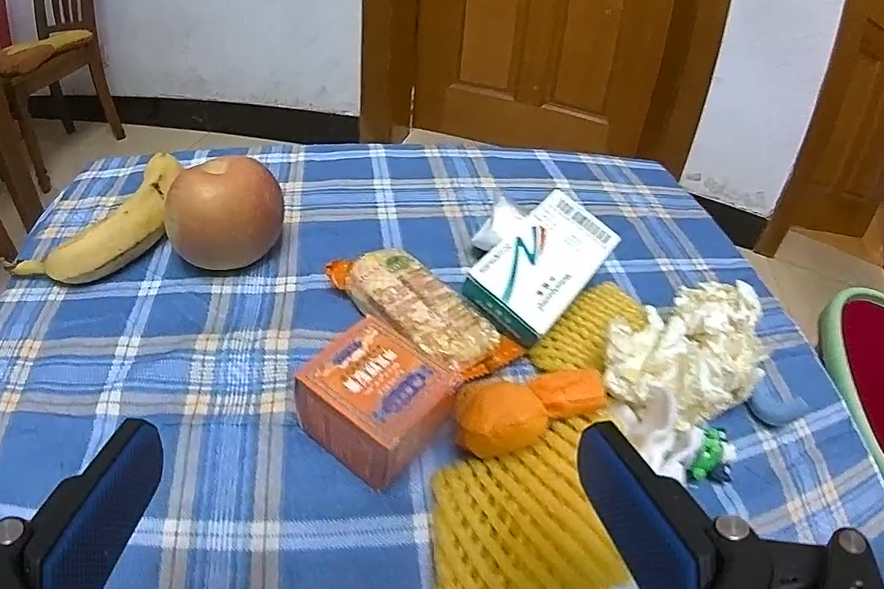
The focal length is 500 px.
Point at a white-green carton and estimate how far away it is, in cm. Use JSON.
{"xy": [541, 260], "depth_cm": 24.6}
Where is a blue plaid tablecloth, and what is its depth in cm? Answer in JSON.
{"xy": [219, 361], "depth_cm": 23.9}
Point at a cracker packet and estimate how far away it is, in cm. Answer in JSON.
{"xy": [421, 304], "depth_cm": 24.8}
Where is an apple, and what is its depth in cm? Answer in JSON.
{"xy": [225, 224], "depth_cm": 25.7}
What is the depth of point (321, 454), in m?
0.20
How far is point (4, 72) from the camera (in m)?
1.11
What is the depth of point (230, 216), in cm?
25.8
